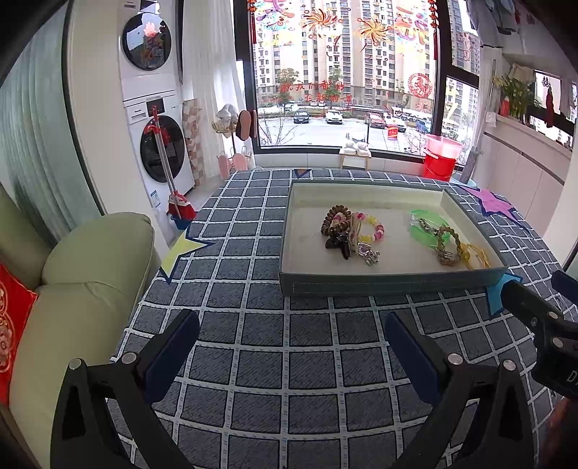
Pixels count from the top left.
Which one is more distant from the lens: point column 326, row 139 or point column 218, row 292?
point column 326, row 139
Report the depth value at point column 358, row 162. Use cm. No need to be exact. Digits only.
180
Where along the depth axis is point column 289, row 306, counting from the camera? Use cm. No need to be exact. Digits only.
21
Of point column 339, row 75 and point column 472, row 302, which is a longer way from the camera?
point column 339, row 75
Tell me the distance between the camera and point column 257, row 387. Use cm. No need to be exact. Digits only.
15
How far apart, point to point, are point column 339, row 75 and point column 289, row 306? Use cm. No need to be exact. Digits only.
206
